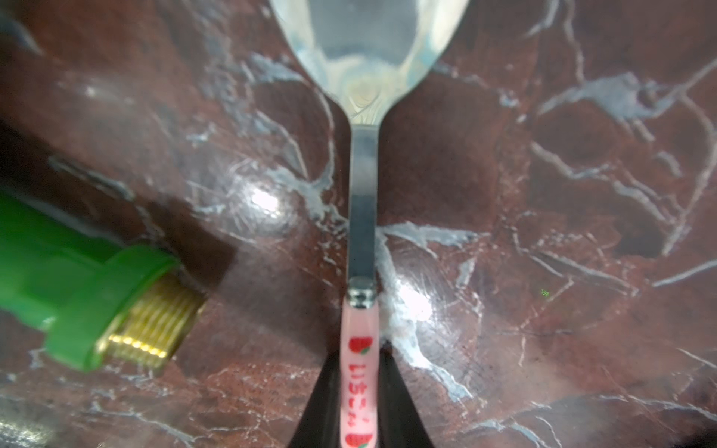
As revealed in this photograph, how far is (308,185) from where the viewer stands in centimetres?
6.4

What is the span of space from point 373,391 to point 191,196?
0.251 ft

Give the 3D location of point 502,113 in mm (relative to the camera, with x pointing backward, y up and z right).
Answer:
(-56, 23, 32)

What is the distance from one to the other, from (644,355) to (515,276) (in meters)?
0.07

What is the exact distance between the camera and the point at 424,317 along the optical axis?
0.275 feet

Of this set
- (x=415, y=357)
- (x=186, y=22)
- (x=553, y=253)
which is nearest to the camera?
(x=186, y=22)

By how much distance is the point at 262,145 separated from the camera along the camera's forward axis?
0.06 metres

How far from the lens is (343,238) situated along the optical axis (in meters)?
0.07

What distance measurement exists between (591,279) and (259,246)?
101 millimetres

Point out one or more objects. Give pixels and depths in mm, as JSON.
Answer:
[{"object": "pink strawberry handle", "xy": [359, 372], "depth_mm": 78}]

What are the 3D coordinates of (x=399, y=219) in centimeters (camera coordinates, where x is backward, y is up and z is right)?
(-6.8, 0.1, 1.1)

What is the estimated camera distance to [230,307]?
0.269 feet

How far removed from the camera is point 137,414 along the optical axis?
4.33 inches

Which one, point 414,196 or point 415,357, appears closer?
point 414,196

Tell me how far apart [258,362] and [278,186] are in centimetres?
6.8

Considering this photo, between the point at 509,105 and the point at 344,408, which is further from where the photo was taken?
the point at 344,408

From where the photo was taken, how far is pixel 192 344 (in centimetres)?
9.0

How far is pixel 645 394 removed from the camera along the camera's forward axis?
4.12 inches
